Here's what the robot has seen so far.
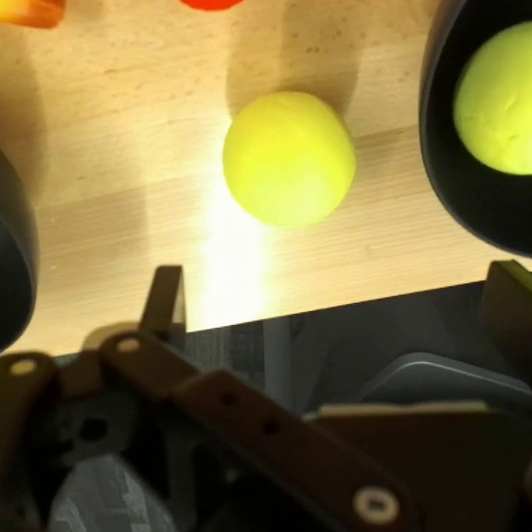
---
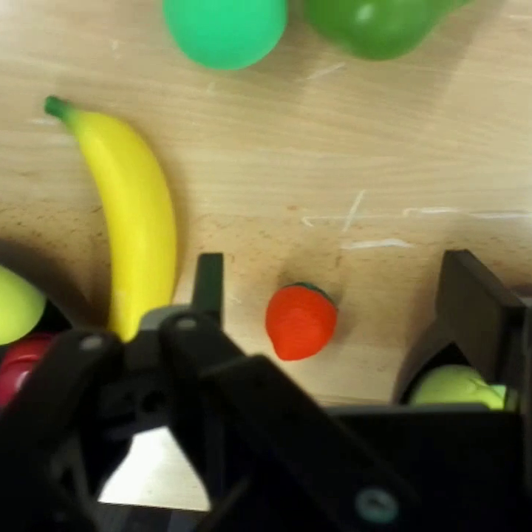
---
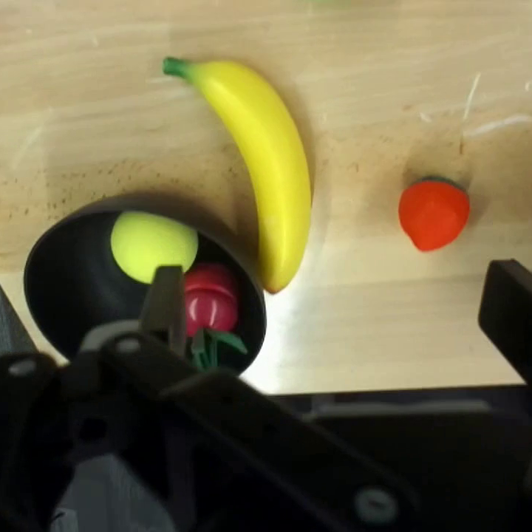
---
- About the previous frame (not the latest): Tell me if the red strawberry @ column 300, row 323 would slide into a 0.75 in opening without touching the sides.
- no
